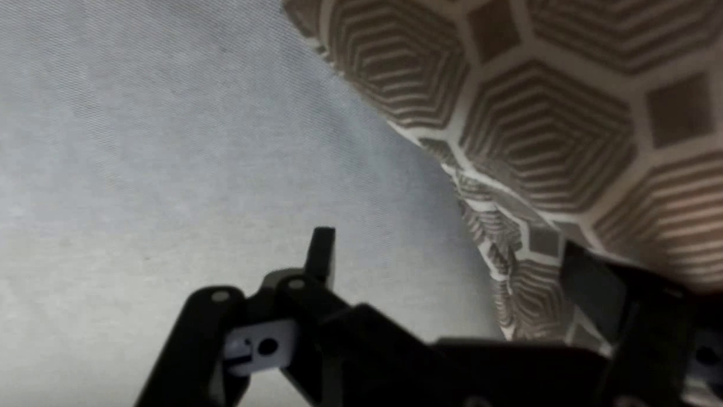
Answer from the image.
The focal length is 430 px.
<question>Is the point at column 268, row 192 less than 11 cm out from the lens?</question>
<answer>No</answer>
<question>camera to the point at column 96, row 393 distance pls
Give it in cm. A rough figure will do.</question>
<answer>I'd estimate 37 cm.</answer>
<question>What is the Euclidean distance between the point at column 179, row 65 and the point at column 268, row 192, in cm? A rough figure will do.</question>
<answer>Just about 8 cm.</answer>
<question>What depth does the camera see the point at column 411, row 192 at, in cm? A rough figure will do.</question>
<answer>Somewhere near 24 cm.</answer>
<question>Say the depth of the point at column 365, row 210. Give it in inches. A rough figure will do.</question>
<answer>Approximately 10 in.</answer>
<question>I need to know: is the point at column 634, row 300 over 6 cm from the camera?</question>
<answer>Yes</answer>
